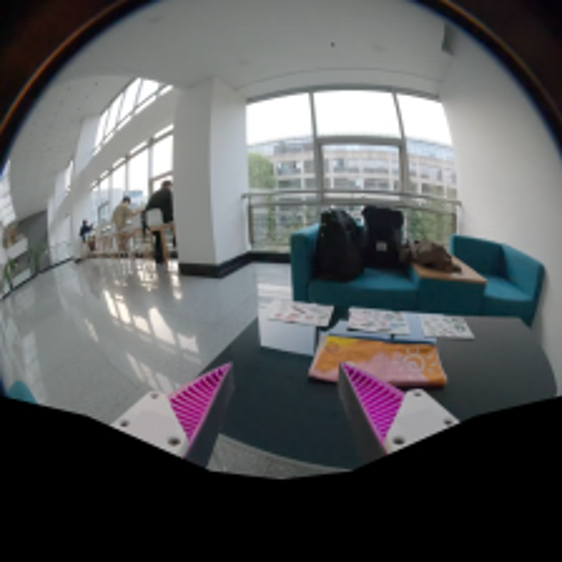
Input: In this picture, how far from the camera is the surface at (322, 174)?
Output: Depth: 289.3 cm.
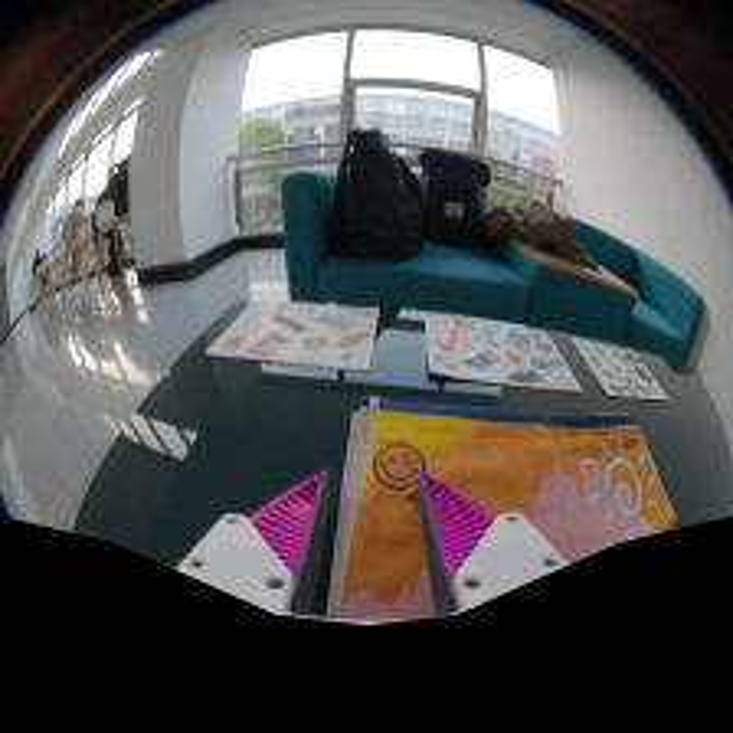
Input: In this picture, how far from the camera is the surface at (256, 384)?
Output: Depth: 28.8 cm.
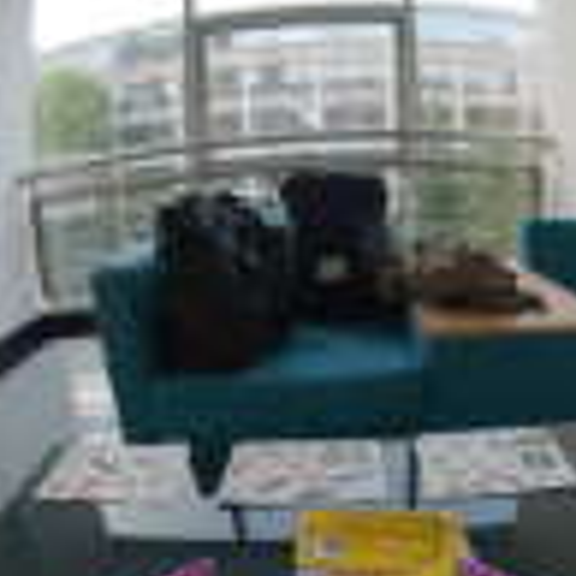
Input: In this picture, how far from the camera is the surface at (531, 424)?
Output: Depth: 103.0 cm.
